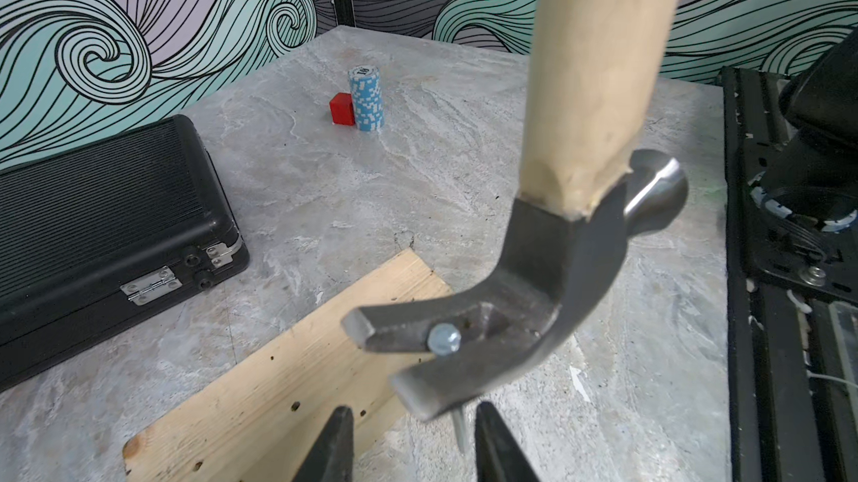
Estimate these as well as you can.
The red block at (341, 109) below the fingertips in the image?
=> no
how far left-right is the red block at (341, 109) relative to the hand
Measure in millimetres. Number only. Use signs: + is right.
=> -100
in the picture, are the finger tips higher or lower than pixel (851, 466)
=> higher
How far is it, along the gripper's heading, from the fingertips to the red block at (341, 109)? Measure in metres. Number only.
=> 0.426
